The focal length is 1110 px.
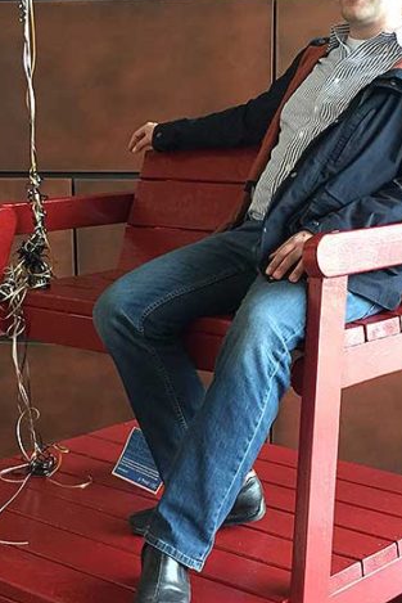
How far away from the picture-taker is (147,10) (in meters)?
3.17

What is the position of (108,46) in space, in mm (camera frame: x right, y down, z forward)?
(-264, -718, 3199)

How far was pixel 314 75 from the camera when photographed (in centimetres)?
234

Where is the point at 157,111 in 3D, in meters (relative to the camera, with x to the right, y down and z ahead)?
(-0.13, -0.54, 3.22)

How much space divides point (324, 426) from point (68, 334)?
74 centimetres

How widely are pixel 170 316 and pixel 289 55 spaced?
130 cm

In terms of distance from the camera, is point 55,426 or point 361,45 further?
point 55,426

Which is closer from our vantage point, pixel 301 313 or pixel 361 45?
pixel 301 313

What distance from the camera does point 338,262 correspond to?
1650mm

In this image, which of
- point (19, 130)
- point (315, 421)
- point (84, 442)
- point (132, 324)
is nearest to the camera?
point (315, 421)

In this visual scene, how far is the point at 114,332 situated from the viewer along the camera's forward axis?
2.09m

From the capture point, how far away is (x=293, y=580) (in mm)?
1665

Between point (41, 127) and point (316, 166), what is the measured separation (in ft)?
4.58

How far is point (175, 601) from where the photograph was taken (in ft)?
5.29

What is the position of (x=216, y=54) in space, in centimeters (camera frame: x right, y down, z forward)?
(4, -68, 317)

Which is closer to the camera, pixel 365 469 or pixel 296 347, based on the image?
pixel 296 347

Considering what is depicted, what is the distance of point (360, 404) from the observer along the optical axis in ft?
10.7

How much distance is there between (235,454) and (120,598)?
29cm

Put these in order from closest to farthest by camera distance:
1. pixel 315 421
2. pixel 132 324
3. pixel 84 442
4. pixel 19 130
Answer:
1. pixel 315 421
2. pixel 132 324
3. pixel 84 442
4. pixel 19 130

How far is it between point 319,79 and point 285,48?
0.86 metres

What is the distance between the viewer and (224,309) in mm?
2186

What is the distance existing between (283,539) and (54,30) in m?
1.81

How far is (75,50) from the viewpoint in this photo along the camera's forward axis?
3213 millimetres
